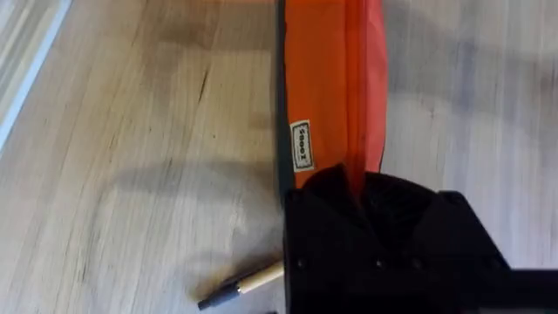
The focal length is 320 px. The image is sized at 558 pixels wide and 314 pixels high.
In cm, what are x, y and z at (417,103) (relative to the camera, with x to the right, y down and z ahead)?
(13.2, -5.3, 29.8)

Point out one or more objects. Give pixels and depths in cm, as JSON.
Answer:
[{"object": "fabric", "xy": [336, 78], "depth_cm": 20.8}]

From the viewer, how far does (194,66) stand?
0.914 ft

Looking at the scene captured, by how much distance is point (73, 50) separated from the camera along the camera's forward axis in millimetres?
269

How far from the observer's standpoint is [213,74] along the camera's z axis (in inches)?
11.00

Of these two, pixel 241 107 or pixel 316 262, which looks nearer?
pixel 316 262

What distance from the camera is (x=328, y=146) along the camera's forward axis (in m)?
0.21

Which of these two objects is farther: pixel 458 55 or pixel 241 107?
pixel 458 55

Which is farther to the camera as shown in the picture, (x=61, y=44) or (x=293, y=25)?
(x=61, y=44)

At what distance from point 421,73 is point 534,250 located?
191 mm

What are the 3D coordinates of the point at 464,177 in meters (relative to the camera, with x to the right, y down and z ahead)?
(0.172, 0.016, 0.291)

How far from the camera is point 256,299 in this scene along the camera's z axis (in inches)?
9.93

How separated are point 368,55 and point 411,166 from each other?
127 millimetres

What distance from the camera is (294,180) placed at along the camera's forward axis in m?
0.27

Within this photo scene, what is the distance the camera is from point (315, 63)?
0.726 ft

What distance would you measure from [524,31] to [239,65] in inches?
11.62

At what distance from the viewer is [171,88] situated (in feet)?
0.90

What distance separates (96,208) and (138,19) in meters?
0.17
